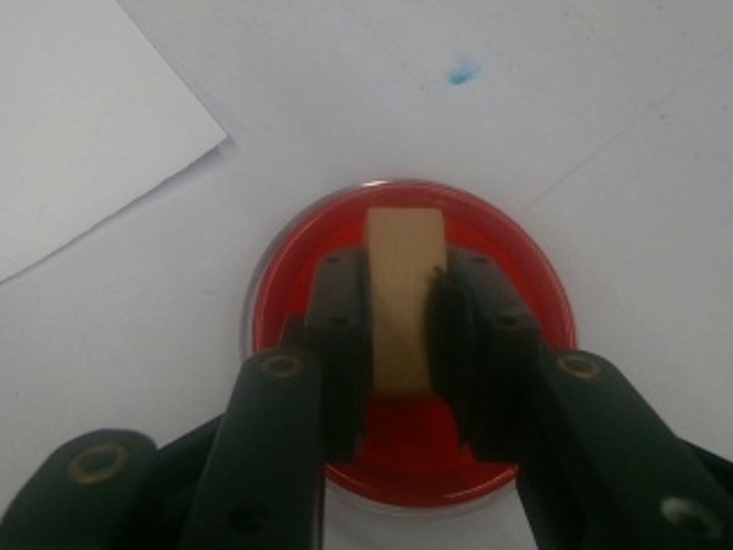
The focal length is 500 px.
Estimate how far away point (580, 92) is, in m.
0.160
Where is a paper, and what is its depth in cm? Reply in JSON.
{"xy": [24, 161], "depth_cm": 13.1}
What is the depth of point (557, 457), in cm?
6.2
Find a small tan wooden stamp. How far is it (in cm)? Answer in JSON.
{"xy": [404, 285], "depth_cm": 9.6}
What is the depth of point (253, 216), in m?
0.134
